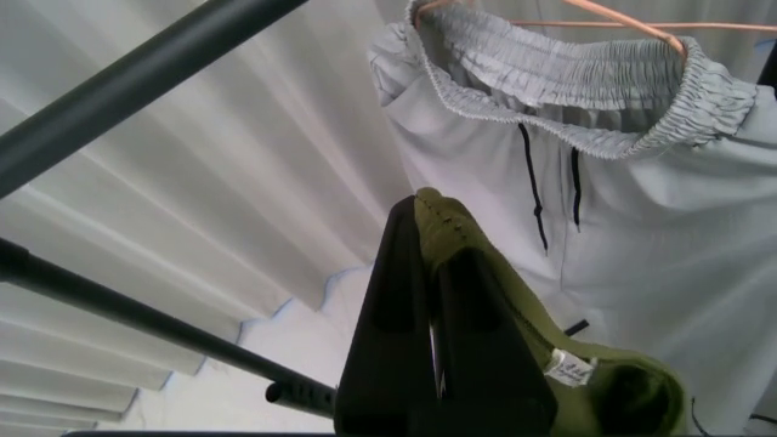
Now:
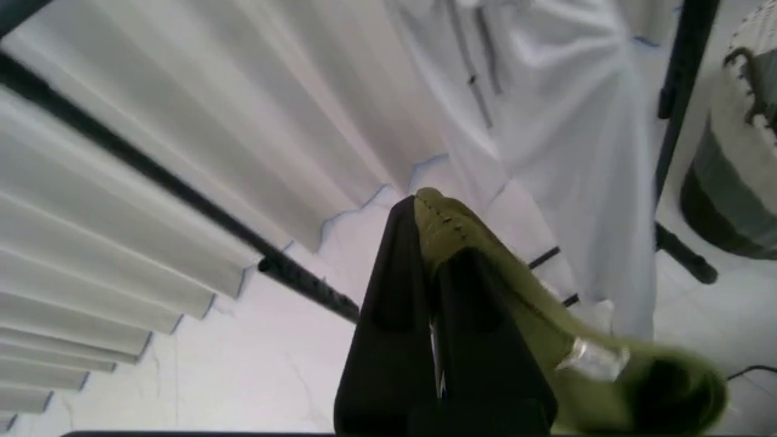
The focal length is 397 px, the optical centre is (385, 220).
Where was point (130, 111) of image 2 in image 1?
[129, 174]
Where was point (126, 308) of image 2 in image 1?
[113, 366]
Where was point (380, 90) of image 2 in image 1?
[394, 150]
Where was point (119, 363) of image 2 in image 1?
[101, 422]
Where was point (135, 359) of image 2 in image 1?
[119, 417]
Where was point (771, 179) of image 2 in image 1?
out of view
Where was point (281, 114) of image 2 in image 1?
[289, 174]
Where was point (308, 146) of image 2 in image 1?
[316, 204]
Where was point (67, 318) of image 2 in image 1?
[47, 378]
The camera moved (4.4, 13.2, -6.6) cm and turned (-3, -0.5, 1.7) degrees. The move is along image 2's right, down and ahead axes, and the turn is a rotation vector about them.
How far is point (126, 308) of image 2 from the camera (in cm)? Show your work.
Match in image 1: (113, 366)
Lens distortion: small
With the camera's turn undone = (113, 366) rotated by (3, 0.5, -1.7) degrees = (127, 350)
Parallax in y = 350 - 308 = 42 px
Pixels from centre = 350 - 220 = 130 px
Depth = (focal length * move down - pixels from centre * move ahead) / parallax = (397 * 13.2 - 130 * (-6.6)) / 42 = (5240.4 - (-858)) / 42 = 6098.4 / 42 = 145.2 cm
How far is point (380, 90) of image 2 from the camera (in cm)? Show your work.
Match in image 1: (394, 150)
Lens distortion: small
With the camera's turn undone = (394, 150) rotated by (3, 0.5, -1.7) degrees = (395, 128)
Parallax in y = 128 - 90 = 38 px
Pixels from centre = 128 - 220 = -92 px
Depth = (focal length * move down - pixels from centre * move ahead) / parallax = (397 * 13.2 - (-92) * (-6.6)) / 38 = (5240.4 - 607.2) / 38 = 4633.2 / 38 = 121.9 cm
